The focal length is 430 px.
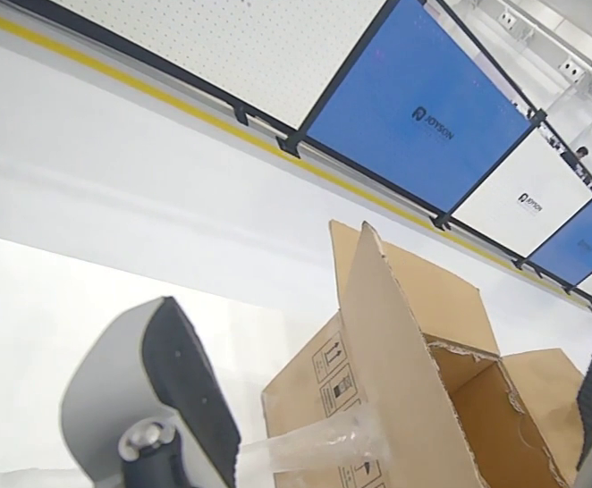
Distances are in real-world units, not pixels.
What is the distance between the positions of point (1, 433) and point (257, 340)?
0.28 metres

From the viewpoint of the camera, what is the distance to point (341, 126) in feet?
8.63

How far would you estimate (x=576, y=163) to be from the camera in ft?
10.11

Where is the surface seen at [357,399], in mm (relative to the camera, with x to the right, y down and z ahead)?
(50, 132, 349)

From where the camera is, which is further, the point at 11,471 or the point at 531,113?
the point at 531,113

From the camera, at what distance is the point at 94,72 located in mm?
2125

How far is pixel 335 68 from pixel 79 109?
1239 millimetres

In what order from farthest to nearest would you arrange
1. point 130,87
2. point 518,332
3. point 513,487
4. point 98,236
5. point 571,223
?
point 571,223
point 518,332
point 130,87
point 98,236
point 513,487

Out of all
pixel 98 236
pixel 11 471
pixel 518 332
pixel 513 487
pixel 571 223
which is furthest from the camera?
pixel 571 223

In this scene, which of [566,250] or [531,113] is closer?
[531,113]

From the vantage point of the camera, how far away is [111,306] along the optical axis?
0.50 metres

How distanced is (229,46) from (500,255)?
2.79 metres

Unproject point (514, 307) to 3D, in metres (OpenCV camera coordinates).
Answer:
(1.682, 0.475, 3.042)

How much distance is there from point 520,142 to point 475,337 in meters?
2.82

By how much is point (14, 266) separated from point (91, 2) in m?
2.03

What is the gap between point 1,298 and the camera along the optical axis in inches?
17.38

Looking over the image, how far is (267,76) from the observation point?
7.904 feet

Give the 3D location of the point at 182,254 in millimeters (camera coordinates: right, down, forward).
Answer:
(-377, 40, 1578)

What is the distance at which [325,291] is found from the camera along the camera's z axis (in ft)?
6.13

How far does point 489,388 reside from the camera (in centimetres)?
55.3

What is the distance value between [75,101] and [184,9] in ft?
2.21

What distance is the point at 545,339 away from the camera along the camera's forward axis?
9.736 feet

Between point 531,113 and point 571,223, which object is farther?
point 571,223
